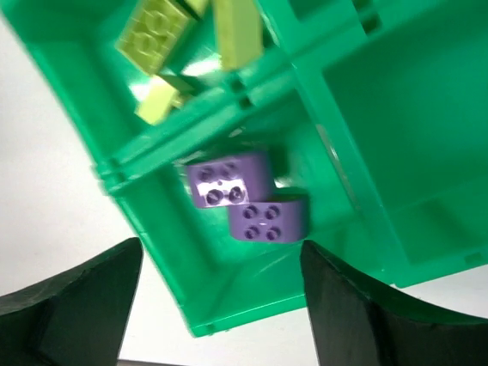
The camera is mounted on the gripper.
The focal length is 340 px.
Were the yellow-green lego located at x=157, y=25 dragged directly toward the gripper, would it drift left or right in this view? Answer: right
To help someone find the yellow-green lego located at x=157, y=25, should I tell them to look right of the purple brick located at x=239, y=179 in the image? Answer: no
